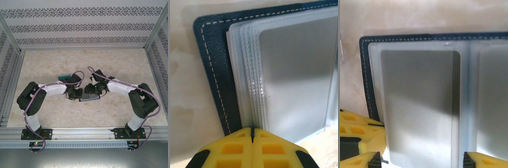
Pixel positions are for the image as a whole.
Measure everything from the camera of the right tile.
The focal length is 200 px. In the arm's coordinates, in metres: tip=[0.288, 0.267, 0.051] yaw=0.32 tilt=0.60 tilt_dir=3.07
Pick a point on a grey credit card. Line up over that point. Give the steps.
Grey credit card: pixel (419, 110)
Spot straight below the gripper: (448, 136)
Offset right in the image ≈ -0.021 m
Offset up in the image ≈ 0.013 m
Image right, in the arm's axes = (cos(yaw), sin(yaw)) = (cos(0.32), sin(0.32)) = (0.949, 0.315)
Image up, in the arm's axes = (-sin(yaw), cos(yaw)) = (-0.315, 0.949)
Move = offset right · image right + offset up · image up = -0.021 · (0.949, 0.315) + 0.013 · (-0.315, 0.949) = (-0.024, 0.006) m
Goal = tip + move = (0.288, 0.267) + (-0.024, 0.006) = (0.264, 0.273) m
Length of the move = √((-0.024)² + 0.006²) = 0.025 m
Already lined up (within 0.02 m)? 0.025 ≥ 0.02, so no
